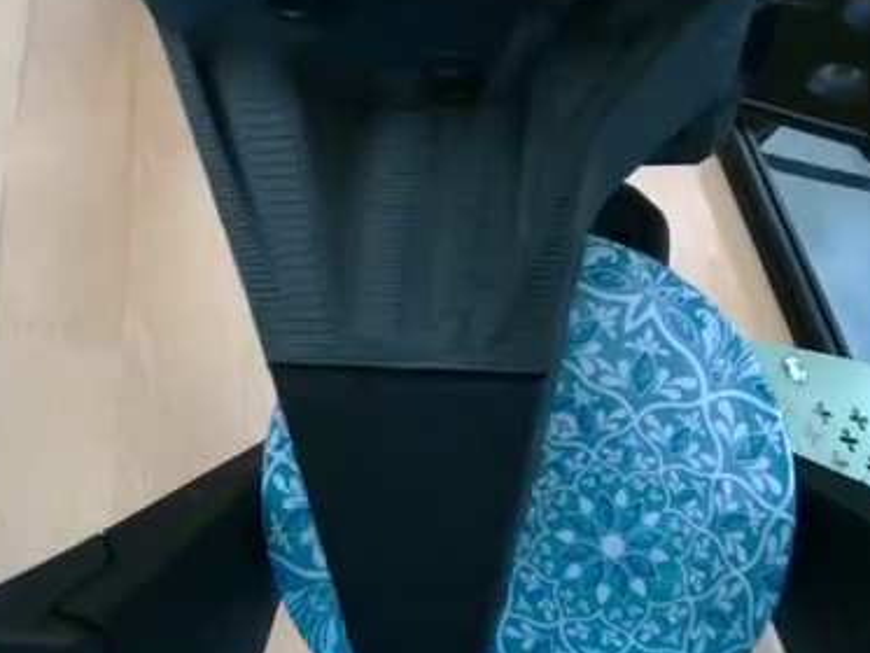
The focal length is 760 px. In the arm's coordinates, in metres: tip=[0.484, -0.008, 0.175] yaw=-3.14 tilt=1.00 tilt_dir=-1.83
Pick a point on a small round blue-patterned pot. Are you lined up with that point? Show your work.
Small round blue-patterned pot: at (656, 532)
Where the gripper would land if it went straight down: (526, 474)
Gap right in the picture: about 0.004 m
Gap up in the picture: about -0.015 m
Picture right, in the arm's axes = (cos(yaw), sin(yaw)) = (cos(-3.14), sin(-3.14)) = (-1.000, -0.002)
Picture up, in the arm's axes = (-sin(yaw), cos(yaw)) = (0.002, -1.000)
Move = gap right * picture right + gap up * picture up = 0.004 * (-1.000, -0.002) + (-0.015) * (0.002, -1.000) = (-0.004, 0.015) m
New position = tip + move = (0.484, -0.008) + (-0.004, 0.015) = (0.480, 0.007) m
Distance to move = sqrt((-0.004)^2 + 0.015^2) = 0.016 m
Lined up (within 0.02 m)? 0.016 < 0.02, so yes
